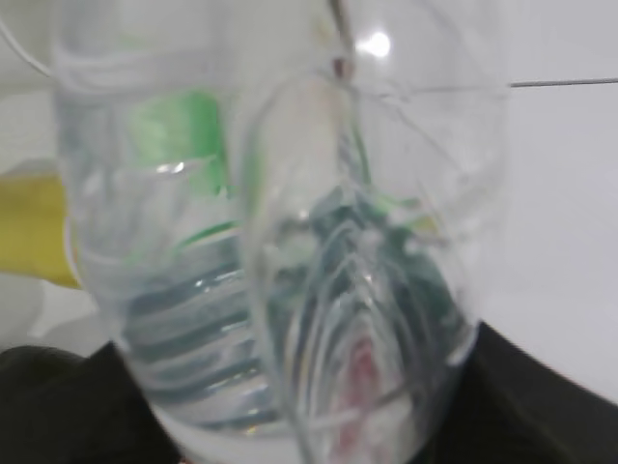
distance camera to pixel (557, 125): 36.5 cm
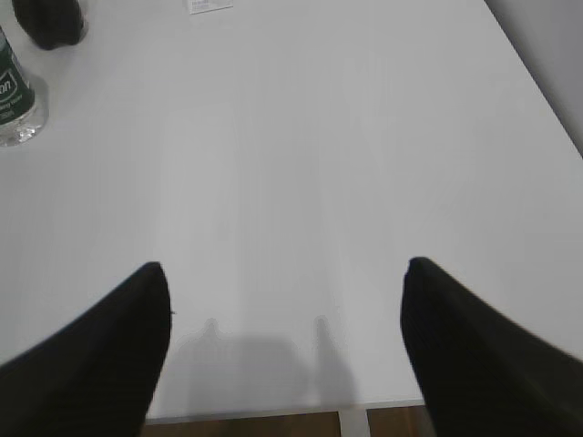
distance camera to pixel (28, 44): 41.9 cm
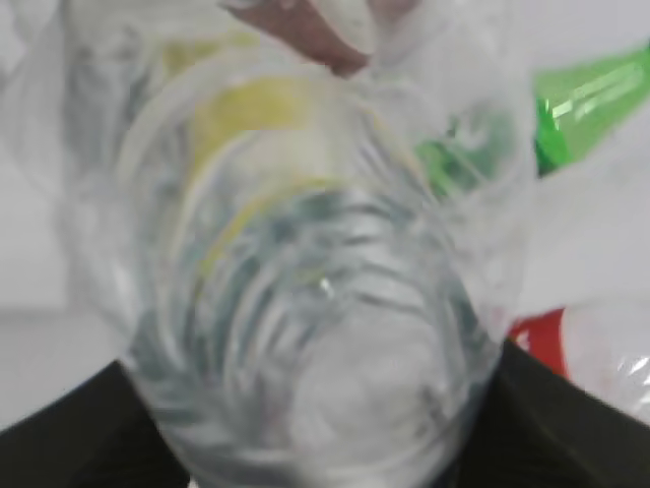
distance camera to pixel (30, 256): 19.9 cm
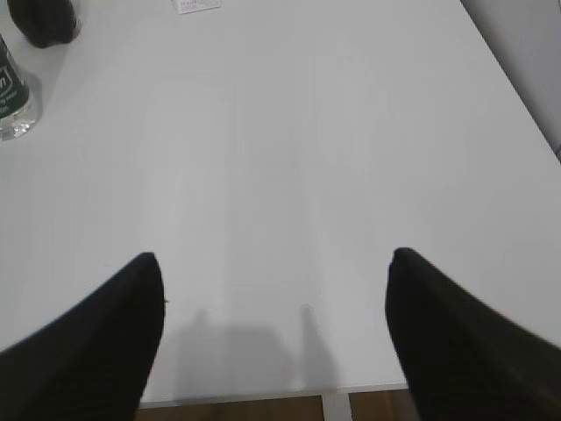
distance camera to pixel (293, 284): 28.3 cm
